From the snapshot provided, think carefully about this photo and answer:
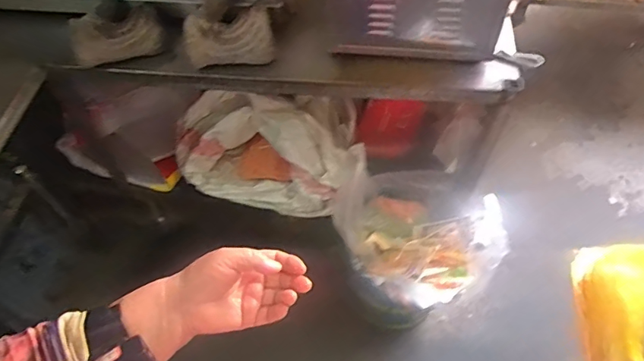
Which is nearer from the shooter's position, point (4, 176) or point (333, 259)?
point (4, 176)

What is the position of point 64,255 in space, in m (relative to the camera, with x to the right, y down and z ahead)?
(-0.739, 0.217, 1.370)

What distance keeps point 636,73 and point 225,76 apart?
6.330ft

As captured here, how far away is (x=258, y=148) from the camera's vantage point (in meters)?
1.465

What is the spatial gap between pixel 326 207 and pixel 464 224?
1.318ft

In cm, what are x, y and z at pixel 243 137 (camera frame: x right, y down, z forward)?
(-23.7, -12.9, 143.8)

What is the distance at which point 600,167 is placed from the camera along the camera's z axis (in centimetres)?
169.8

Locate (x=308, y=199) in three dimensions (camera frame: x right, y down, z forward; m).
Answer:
(-0.038, 0.056, 1.373)

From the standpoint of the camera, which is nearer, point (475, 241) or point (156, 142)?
point (475, 241)

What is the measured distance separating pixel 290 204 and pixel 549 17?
1.538 metres

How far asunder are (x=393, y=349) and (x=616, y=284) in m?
1.156

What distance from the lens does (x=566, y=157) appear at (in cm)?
171.5

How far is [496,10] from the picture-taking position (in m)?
0.890

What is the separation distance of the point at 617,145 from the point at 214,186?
1.445 metres

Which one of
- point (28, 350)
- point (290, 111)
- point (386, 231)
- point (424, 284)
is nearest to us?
point (28, 350)

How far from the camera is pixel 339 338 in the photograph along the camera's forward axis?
1.347 metres

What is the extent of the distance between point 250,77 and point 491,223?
0.616 metres

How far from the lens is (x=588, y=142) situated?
5.738ft

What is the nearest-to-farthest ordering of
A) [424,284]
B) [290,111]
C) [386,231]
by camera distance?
[424,284]
[386,231]
[290,111]

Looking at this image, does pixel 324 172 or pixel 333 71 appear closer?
pixel 333 71

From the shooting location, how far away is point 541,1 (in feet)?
6.416

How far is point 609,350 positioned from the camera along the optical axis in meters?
0.274

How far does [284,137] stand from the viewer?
1.320 m
